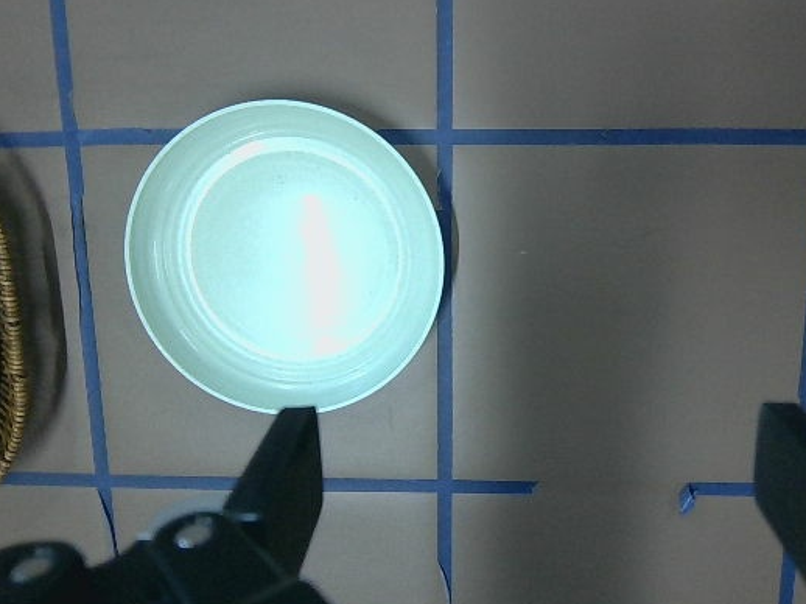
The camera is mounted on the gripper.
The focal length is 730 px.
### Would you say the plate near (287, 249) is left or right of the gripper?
left

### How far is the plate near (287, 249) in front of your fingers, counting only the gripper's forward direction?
about 306 millimetres

